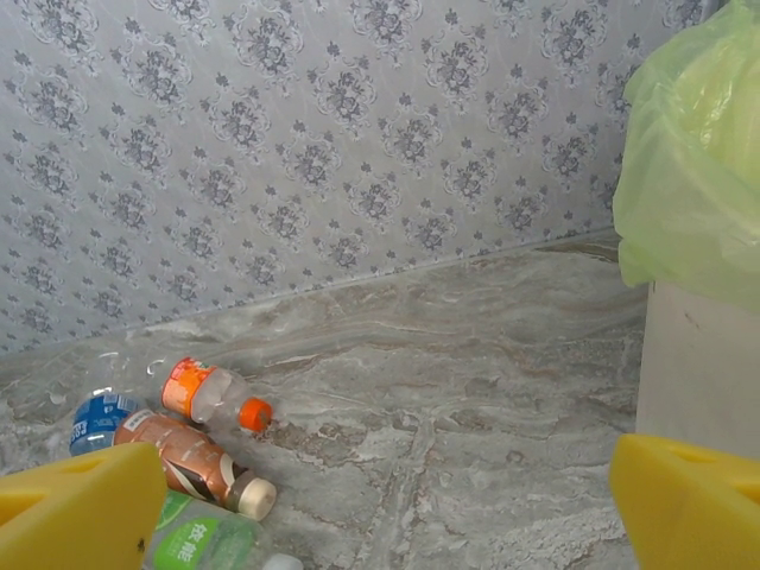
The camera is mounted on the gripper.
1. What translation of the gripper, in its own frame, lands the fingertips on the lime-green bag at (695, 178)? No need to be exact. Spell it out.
right: ninety-three millimetres, up: forty-two millimetres, forward: sixty-seven millimetres
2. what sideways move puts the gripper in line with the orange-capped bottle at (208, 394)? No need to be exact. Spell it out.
left: one hundred seventy-seven millimetres
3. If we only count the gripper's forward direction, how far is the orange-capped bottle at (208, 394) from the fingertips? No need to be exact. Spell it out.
three hundred eleven millimetres
